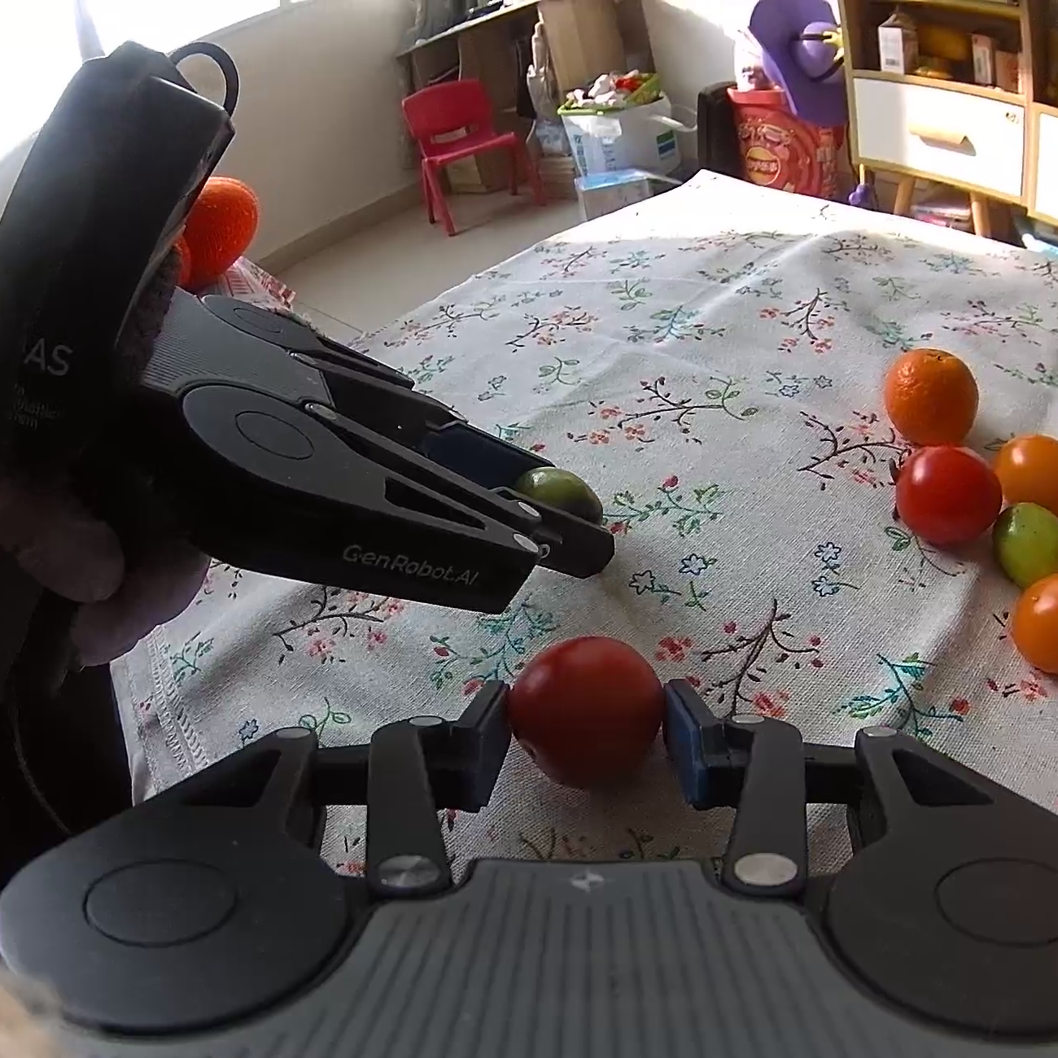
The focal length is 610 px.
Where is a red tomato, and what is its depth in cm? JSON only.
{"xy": [588, 703], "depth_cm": 12.1}
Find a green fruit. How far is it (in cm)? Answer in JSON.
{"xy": [1035, 545], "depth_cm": 15.4}
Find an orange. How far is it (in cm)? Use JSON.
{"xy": [931, 395], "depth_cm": 20.1}
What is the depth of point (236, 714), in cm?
19.8
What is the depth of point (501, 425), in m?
0.28
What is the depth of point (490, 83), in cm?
162.7
